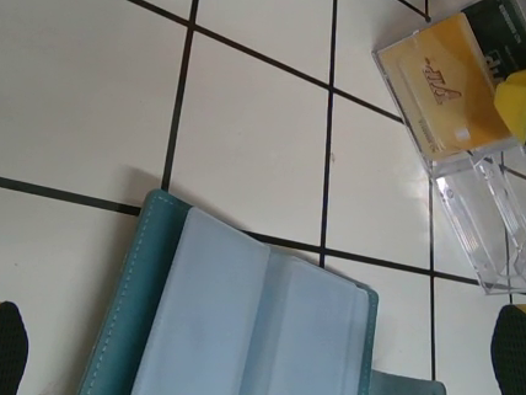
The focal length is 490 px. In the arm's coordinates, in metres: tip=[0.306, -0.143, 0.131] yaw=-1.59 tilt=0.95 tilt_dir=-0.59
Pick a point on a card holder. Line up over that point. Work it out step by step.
Card holder: at (230, 343)
Spot straight below the gripper: (67, 309)
Offset right in the picture ≈ 0.066 m
Offset up in the picture ≈ -0.015 m
Picture right, in the arm's axes = (cos(yaw), sin(yaw)) = (cos(-1.59), sin(-1.59)) = (-0.019, -1.000)
Picture up, in the arm's axes = (-sin(yaw), cos(yaw)) = (1.000, -0.019)
Move = offset right × picture right + offset up × picture up = 0.066 × (-0.019, -1.000) + (-0.015) × (1.000, -0.019) = (-0.016, -0.066) m
New position = tip + move = (0.306, -0.143) + (-0.016, -0.066) = (0.290, -0.209) m
Length of the move = √((-0.016)² + (-0.066)²) = 0.068 m
Already lined up (within 0.02 m)? 0.068 ≥ 0.02, so no
